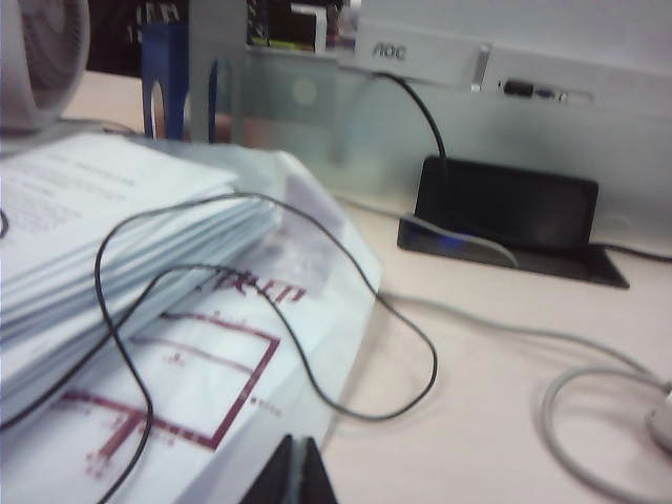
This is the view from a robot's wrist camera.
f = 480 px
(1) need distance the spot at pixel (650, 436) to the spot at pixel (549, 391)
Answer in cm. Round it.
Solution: 7
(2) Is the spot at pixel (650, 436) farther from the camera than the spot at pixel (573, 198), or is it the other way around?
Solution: spot at pixel (573, 198)
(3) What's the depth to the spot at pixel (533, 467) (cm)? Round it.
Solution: 30
